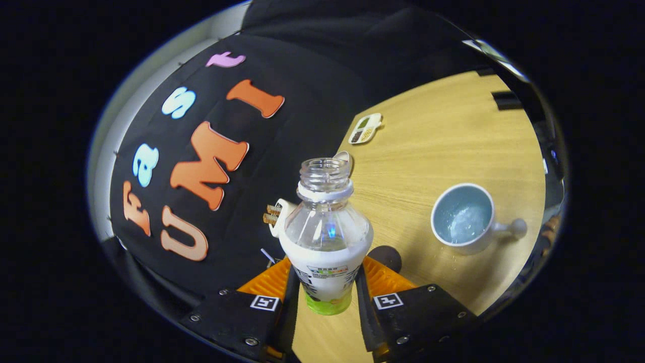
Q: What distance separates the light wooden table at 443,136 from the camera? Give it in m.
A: 0.342
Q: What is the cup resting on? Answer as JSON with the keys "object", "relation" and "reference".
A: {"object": "cup", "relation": "on", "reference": "table"}
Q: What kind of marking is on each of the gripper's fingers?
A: Each finger has a small black-and-white square marker on it.
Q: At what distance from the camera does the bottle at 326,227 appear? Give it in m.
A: 0.088
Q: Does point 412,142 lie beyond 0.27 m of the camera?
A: Yes.
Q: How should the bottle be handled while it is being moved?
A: Keep it upright and grip it gently, because its top is open and anything inside could spill.
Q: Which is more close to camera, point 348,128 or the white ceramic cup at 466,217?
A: white ceramic cup at 466,217
